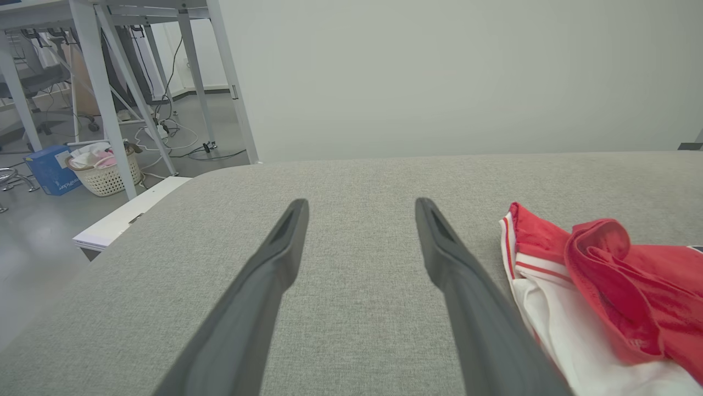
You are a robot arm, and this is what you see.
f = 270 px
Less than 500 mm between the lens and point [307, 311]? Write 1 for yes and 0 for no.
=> 1
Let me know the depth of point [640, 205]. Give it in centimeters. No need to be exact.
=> 31 cm
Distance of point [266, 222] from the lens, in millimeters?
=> 332 mm
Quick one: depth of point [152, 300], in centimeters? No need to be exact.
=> 25 cm
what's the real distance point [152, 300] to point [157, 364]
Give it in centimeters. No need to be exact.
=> 7 cm
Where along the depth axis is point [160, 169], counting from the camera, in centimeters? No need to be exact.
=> 139 cm
